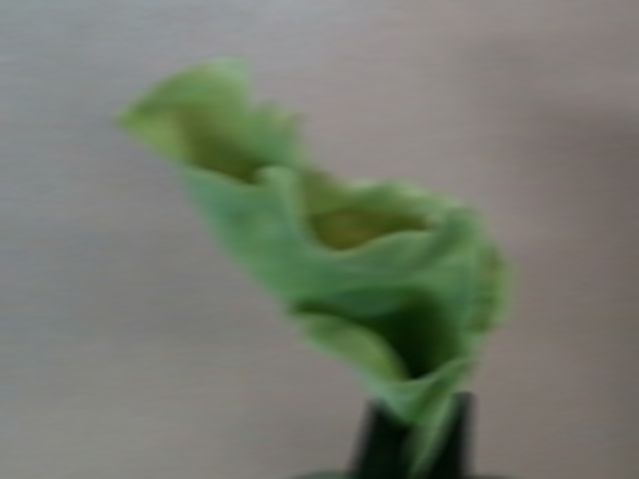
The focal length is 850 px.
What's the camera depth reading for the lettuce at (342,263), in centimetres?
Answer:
12.9 cm
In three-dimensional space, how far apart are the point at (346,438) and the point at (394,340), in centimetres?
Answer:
15.1 cm
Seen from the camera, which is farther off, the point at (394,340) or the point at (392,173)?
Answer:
the point at (392,173)
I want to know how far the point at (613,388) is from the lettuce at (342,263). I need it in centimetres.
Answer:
15.3 cm
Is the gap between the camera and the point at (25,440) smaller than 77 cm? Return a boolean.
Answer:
true
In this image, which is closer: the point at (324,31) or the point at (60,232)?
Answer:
the point at (324,31)
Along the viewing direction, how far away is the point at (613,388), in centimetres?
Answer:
24.9 cm
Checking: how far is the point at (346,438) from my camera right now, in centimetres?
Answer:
27.8 cm
